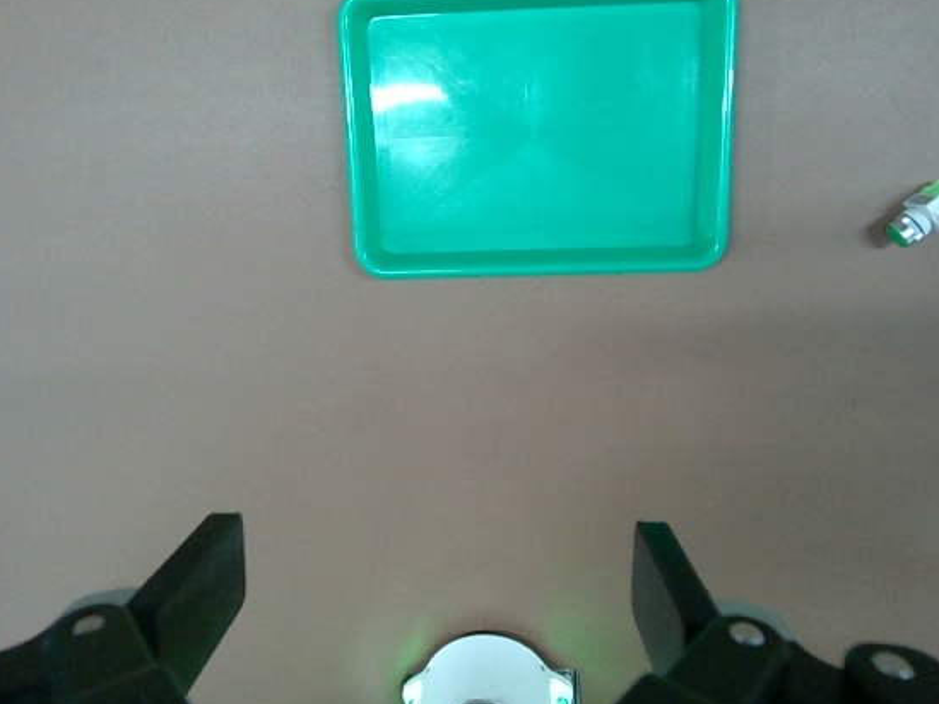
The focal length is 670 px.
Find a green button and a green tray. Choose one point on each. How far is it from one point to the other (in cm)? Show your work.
Green button: pixel (929, 216), depth ≈ 56.8 cm
Green tray: pixel (536, 123), depth ≈ 59.6 cm
Offset in the image plane ≈ 34.9 cm
Depth offset = 59.6 - 56.8 = 2.8 cm
Total distance = √(offset in the image plane² + depth offset²) = √(34.9² + 2.8²) = 35.0 cm
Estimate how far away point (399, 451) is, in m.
0.68
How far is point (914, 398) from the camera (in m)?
0.64
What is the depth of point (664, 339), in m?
0.64
